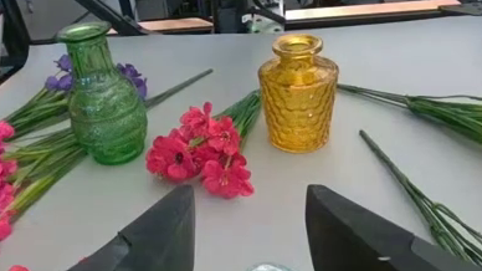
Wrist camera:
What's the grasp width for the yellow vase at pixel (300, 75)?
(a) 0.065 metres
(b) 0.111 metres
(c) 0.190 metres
a
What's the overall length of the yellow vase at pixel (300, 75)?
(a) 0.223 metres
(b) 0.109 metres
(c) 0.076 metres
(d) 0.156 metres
b
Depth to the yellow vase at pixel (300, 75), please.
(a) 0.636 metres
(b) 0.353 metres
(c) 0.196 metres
b
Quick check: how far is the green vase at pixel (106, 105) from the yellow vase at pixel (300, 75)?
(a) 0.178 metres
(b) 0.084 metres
a
